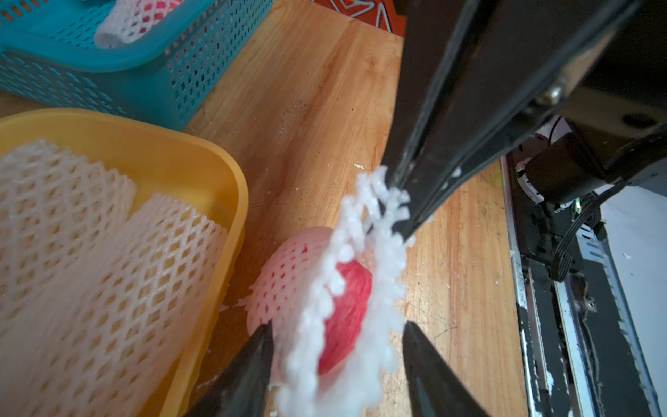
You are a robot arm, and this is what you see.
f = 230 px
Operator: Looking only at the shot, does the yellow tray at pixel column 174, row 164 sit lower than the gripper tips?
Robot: No.
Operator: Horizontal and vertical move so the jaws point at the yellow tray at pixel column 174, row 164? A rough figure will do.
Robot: Jog 12 centimetres to the left and 3 centimetres up.
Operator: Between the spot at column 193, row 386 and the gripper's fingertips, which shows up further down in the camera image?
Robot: The spot at column 193, row 386 is further down in the camera image.
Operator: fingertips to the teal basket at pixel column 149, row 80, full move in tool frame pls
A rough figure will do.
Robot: The teal basket at pixel column 149, row 80 is 13 centimetres to the left, 9 centimetres up and 12 centimetres forward.
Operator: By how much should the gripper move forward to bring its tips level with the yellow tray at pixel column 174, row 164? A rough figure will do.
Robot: Estimated 11 centimetres.
